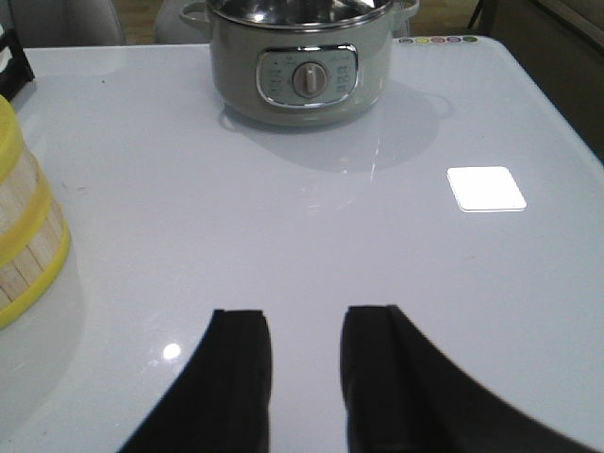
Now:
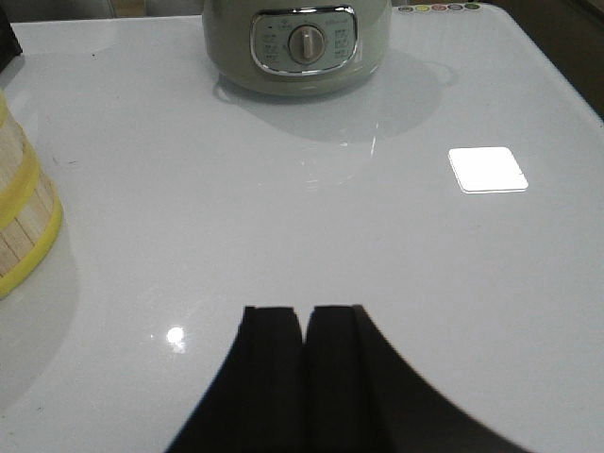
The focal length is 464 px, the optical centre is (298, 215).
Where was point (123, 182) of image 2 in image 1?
[129, 208]
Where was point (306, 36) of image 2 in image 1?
[309, 72]
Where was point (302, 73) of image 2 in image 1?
[305, 105]
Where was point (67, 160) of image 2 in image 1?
[76, 186]
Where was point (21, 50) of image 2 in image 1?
[33, 76]
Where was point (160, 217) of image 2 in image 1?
[165, 244]
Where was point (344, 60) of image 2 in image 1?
[346, 94]
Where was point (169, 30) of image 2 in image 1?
[177, 58]
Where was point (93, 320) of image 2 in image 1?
[98, 345]
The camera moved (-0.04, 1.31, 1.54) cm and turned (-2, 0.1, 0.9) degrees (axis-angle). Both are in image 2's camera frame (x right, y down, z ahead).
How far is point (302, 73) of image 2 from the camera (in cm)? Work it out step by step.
Match in image 1: (305, 105)
Lens distortion: small
Without the rotation = (305, 105) rotated by (2, -0.1, -0.9) degrees = (302, 88)
Parallax in y = 88 - 73 = 15 px
Pixels from centre = 88 - 215 = -127 px
Depth = (focal length · move down - pixels from centre · move ahead) / parallax = (464 · 1.31 - (-127) · 1.54) / 15 = (607.84 - (-195.58)) / 15 = 803.42 / 15 = 53.6 cm
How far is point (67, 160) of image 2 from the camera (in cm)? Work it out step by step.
Match in image 1: (76, 186)
Lens distortion: small
Without the rotation = (76, 186) rotated by (2, -0.1, -0.9) degrees = (74, 173)
Parallax in y = 173 - 160 = 13 px
Pixels from centre = 173 - 215 = -42 px
Depth = (focal length · move down - pixels from centre · move ahead) / parallax = (464 · 1.31 - (-42) · 1.54) / 13 = (607.84 - (-64.68)) / 13 = 672.52 / 13 = 51.7 cm
